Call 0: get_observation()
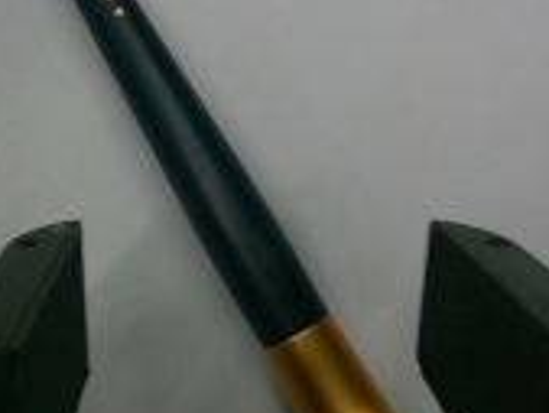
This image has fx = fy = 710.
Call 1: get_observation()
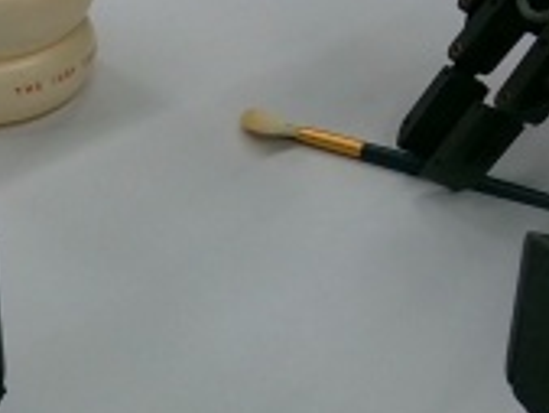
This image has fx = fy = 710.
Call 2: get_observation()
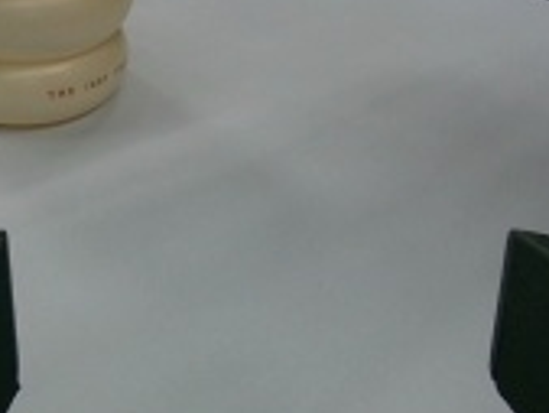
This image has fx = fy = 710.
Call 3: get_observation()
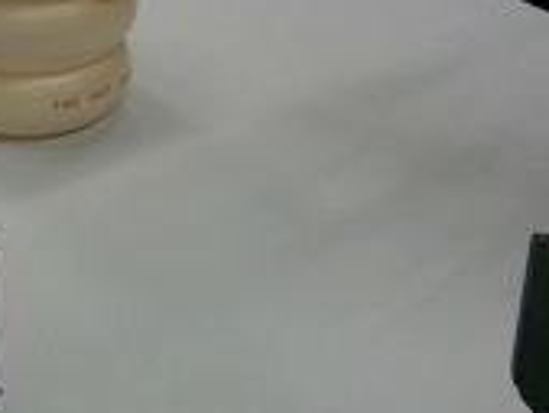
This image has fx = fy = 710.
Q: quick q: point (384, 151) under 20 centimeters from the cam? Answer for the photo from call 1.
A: no
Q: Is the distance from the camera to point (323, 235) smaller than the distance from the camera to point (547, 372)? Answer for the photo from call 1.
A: no
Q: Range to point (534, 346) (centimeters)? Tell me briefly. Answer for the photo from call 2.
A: Somewhere near 9.8 centimeters.
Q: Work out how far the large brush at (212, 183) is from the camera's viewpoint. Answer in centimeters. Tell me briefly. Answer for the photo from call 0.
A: 10.4 centimeters, roughly.
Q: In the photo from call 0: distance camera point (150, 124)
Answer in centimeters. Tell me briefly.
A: Its depth is about 12.0 centimeters.
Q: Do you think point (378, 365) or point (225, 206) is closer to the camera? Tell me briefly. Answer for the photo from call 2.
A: I'd say point (378, 365).
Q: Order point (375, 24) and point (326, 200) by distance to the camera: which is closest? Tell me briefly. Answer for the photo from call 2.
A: Looks like point (326, 200).
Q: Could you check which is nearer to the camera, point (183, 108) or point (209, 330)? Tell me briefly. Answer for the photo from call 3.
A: Pretty sure it's point (209, 330).
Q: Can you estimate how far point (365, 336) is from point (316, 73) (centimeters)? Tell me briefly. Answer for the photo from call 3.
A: Roughly 20.0 centimeters in a straight line.
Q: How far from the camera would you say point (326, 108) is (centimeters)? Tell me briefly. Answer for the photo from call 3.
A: Roughly 38.7 centimeters from the viewpoint.
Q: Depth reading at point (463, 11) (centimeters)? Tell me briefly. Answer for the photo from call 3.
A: Roughly 53.8 centimeters.
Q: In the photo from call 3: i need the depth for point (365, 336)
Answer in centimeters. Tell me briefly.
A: I'd estimate 26.1 centimeters.
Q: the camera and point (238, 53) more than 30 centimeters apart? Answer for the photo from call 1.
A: yes
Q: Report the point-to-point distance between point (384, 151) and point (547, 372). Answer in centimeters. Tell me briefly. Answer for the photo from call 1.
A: Just about 23.0 centimeters.
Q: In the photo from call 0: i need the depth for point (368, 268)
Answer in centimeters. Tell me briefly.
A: Approximately 12.6 centimeters.
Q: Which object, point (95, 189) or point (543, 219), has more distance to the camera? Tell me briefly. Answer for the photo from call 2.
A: I'd go with point (543, 219).
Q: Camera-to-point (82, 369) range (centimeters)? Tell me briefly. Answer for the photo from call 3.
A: I'd estimate 22.0 centimeters.
